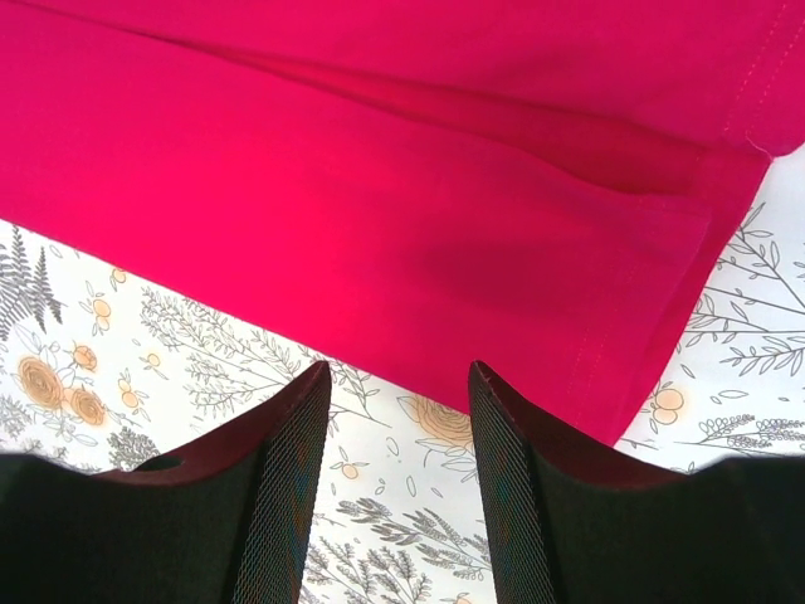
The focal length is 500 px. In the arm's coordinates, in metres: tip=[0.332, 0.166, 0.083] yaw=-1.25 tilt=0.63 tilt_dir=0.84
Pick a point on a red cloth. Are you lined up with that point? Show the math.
Red cloth: at (420, 188)
Going straight down, the gripper lands at: (453, 303)
Error right in the image ≈ -0.015 m
Error up in the image ≈ 0.047 m
Image right, in the arm's axes = (cos(yaw), sin(yaw)) = (cos(-1.25), sin(-1.25)) = (0.315, -0.949)
Image up, in the arm's axes = (-sin(yaw), cos(yaw)) = (0.949, 0.315)
Move = error right × image right + error up × image up = -0.015 × (0.315, -0.949) + 0.047 × (0.949, 0.315) = (0.040, 0.029) m
New position = tip + move = (0.332, 0.166) + (0.040, 0.029) = (0.372, 0.195) m
Length of the move = √(0.040² + 0.029²) = 0.049 m
Lined up (within 0.02 m)? 0.049 ≥ 0.02, so no
